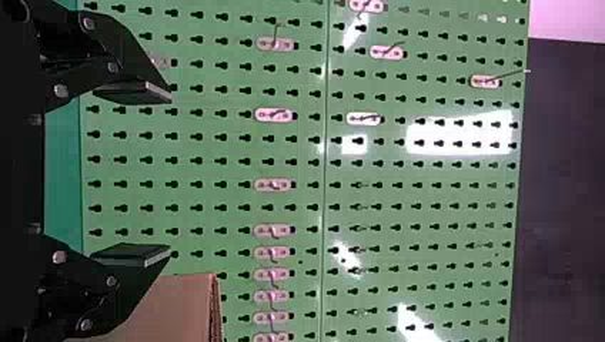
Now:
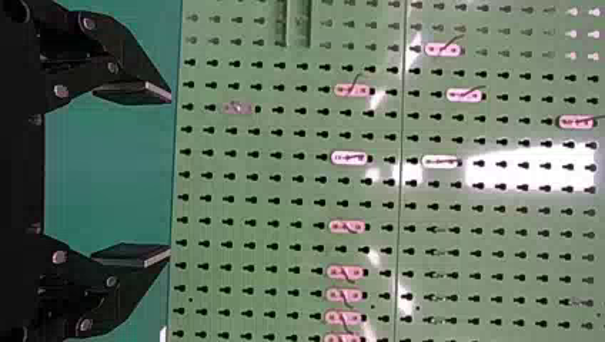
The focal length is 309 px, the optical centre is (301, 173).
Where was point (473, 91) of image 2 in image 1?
[394, 49]
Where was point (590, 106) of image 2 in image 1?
[497, 66]
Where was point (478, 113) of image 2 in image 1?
[400, 71]
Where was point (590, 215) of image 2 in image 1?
[493, 168]
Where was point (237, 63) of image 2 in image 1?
[150, 10]
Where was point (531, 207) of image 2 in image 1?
[445, 161]
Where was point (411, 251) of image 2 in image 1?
[337, 207]
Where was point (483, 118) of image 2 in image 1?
[404, 76]
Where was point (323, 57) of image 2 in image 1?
[244, 7]
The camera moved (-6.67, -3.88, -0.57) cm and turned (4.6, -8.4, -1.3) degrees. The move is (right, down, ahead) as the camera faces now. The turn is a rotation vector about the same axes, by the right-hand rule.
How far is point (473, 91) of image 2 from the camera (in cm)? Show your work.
Match in image 1: (394, 49)
Lens distortion: small
Corrected for the turn = (394, 49) rotated by (-4.6, 8.4, 1.3) degrees = (445, 74)
Shift in x = 445 - 473 = -28 px
Pixels from centre = 445 - 301 = 144 px
Depth = (focal length × move right - pixels from centre × move ahead) / shift = (309 × (-6.67) - 144 × (-0.57)) / (-28) = (-2061.03 - (-82.08)) / (-28) = -1978.95 / (-28) = 70.7 cm
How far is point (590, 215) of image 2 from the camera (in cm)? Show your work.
Match in image 1: (493, 168)
Lens distortion: small
Corrected for the turn = (493, 168) rotated by (-4.6, 8.4, 1.3) degrees = (563, 199)
Shift in x = 563 - 590 = -27 px
Pixels from centre = 563 - 301 = 262 px
Depth = (focal length × move right - pixels from centre × move ahead) / shift = (309 × (-6.67) - 262 × (-0.57)) / (-27) = (-2061.03 - (-149.34)) / (-27) = -1911.69 / (-27) = 70.8 cm
